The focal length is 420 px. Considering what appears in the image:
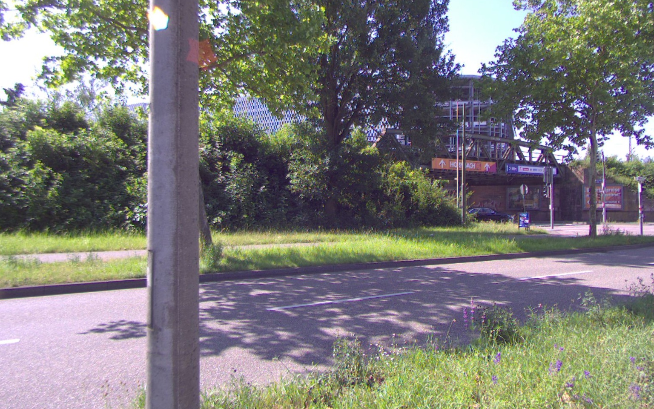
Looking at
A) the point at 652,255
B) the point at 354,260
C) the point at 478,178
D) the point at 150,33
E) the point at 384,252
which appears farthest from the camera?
the point at 478,178

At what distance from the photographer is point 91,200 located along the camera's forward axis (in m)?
20.3

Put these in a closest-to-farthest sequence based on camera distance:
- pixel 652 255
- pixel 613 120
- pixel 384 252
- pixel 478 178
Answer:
pixel 384 252
pixel 652 255
pixel 613 120
pixel 478 178

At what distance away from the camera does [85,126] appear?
25.0 meters

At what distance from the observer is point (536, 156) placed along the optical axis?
4893cm

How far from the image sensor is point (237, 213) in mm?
23126

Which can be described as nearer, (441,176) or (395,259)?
(395,259)

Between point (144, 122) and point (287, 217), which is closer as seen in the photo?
point (144, 122)

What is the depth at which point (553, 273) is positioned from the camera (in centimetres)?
966

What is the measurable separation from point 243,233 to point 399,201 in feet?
39.5

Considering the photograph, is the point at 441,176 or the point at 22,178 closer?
the point at 22,178

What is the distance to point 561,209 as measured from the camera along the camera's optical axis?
165ft

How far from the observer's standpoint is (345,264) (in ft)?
35.2

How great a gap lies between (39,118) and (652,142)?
3165 centimetres

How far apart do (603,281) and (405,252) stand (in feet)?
16.4

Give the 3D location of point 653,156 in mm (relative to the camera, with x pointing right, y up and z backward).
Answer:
(44503, 6343, -57224)

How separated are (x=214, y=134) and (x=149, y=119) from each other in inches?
1033

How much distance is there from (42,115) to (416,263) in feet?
73.4

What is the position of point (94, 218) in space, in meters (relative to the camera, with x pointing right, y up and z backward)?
(-10.56, -0.60, -19.03)

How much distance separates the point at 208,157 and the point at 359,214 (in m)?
9.92

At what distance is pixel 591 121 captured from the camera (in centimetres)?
2074

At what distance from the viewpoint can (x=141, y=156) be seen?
1766mm

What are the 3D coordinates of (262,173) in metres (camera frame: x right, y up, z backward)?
(-3.88, 1.77, -25.19)
